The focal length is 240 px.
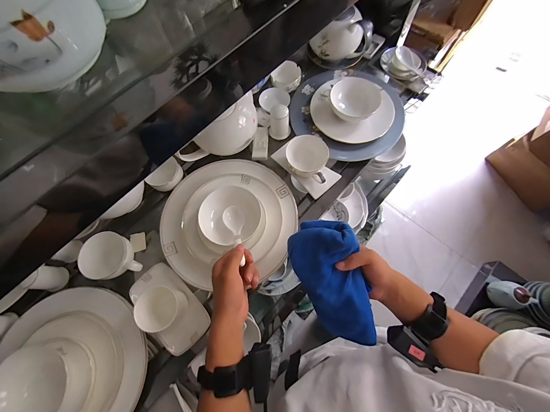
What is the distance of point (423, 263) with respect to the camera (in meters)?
1.356

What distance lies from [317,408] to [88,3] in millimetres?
488

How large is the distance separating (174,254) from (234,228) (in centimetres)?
13.1

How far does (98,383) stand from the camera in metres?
0.377

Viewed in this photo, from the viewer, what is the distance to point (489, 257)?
5.394 ft

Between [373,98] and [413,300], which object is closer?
[413,300]

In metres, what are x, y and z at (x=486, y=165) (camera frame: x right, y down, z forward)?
(1.396, -0.268, 1.598)

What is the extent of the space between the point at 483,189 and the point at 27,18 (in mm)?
2134

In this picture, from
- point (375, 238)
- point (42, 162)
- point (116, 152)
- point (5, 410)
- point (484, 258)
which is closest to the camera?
point (42, 162)

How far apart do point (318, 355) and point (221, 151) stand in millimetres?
485

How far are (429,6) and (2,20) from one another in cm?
140.3

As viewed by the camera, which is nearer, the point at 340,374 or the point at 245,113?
the point at 340,374

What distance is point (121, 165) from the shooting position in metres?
0.521

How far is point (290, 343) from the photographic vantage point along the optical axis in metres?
0.951

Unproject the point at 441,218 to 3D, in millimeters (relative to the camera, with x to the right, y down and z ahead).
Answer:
(1269, 94, 1842)

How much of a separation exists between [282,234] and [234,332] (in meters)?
0.201

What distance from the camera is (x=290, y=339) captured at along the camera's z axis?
37.75 inches

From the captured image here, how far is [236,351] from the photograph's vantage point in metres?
0.346

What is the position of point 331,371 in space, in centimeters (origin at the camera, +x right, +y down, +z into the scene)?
(9.1, 26.7, 39.0)

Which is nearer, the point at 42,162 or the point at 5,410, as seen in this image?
the point at 42,162

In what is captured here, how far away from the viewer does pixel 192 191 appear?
1.715 ft

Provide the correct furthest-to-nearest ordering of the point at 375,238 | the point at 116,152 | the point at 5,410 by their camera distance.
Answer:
the point at 375,238
the point at 116,152
the point at 5,410

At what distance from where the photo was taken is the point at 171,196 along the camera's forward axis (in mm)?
515
